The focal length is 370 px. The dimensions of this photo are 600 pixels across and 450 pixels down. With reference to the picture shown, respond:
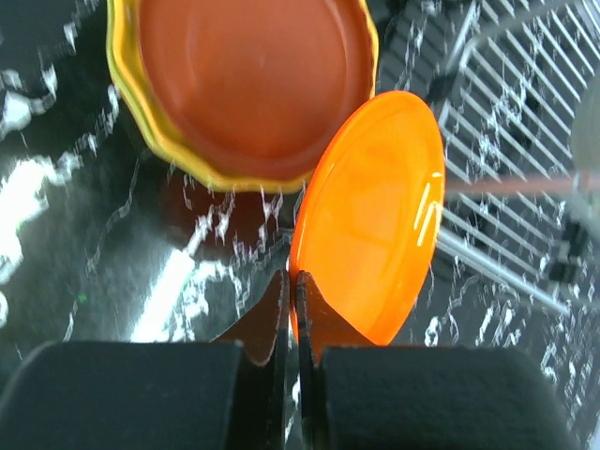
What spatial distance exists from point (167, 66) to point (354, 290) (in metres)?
0.181

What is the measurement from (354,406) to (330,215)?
13.9 centimetres

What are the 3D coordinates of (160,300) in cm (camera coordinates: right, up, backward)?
(-11.3, -5.8, -29.3)

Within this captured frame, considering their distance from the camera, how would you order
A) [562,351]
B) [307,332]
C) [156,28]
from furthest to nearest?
[562,351]
[156,28]
[307,332]

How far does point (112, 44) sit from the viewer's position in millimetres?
210

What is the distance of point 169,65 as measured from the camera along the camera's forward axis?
0.231 m

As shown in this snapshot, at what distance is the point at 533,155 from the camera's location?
1.700ft

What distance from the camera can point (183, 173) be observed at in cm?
29.0

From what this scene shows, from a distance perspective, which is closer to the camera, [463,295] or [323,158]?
[323,158]

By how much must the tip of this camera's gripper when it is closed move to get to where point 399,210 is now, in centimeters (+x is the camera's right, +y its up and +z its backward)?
(6.0, 3.0, -6.8)

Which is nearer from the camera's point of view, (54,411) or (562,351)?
(54,411)

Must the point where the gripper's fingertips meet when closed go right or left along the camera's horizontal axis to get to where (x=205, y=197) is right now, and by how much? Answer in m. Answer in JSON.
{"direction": "left", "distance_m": 0.077}

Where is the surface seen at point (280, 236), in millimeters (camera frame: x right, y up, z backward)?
(-19, -8, -338)

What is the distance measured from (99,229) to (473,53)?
44.7cm

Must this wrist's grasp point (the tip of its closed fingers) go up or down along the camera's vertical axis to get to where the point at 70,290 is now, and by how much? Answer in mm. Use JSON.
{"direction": "down", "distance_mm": 25}

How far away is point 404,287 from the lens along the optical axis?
0.764ft

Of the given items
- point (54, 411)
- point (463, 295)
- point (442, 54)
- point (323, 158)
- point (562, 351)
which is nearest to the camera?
point (54, 411)

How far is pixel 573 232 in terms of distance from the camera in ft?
1.515

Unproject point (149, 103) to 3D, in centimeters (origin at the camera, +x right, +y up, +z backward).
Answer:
(-9.2, 7.6, -22.1)

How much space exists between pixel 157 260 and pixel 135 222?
3.4cm

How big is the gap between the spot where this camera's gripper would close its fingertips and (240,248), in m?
0.179

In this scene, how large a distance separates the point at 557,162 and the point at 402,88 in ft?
1.075

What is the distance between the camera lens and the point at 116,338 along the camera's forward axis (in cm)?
28.0

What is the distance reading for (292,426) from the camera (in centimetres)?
36.7

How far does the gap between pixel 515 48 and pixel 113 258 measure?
0.530 meters

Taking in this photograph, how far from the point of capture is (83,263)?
0.264 m

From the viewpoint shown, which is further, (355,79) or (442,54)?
(442,54)
